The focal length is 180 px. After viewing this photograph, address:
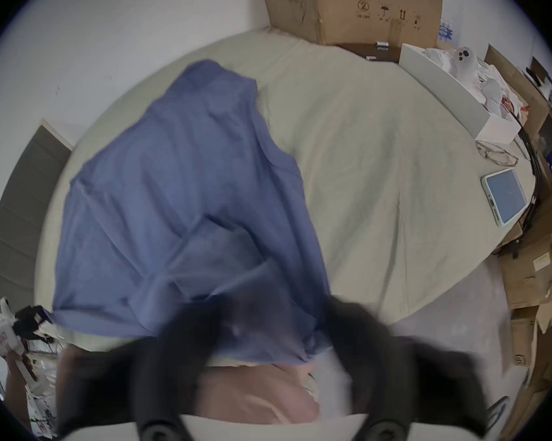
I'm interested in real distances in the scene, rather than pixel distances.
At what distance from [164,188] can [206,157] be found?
0.232 feet

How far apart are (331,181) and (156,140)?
290mm

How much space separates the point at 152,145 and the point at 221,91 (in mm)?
159

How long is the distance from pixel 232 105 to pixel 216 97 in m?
0.063

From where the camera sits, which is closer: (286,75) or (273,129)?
(273,129)

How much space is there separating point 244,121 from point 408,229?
0.781 feet

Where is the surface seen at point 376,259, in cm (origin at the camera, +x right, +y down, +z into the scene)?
(9.1, 3.5, 14.8)

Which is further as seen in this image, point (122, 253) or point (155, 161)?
point (155, 161)

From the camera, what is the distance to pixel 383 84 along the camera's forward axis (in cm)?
24.0

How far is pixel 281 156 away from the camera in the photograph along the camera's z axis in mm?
200

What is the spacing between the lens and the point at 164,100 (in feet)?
1.020

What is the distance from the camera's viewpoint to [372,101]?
22.3 cm

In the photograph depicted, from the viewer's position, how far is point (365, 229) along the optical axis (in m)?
0.159

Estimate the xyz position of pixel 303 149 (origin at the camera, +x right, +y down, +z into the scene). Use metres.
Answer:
(0.033, -0.084, 0.205)

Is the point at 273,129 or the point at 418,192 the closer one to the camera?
the point at 418,192

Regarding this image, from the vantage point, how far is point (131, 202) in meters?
0.213

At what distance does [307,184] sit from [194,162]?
14.5 cm

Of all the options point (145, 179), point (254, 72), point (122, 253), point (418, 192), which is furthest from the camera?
point (254, 72)

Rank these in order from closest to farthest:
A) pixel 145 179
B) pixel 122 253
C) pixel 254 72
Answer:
pixel 122 253
pixel 145 179
pixel 254 72

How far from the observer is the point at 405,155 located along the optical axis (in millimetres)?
179

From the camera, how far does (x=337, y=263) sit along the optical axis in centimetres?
15.3

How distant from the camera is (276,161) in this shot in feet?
0.638

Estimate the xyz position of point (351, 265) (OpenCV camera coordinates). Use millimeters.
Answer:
(67, 39, 150)
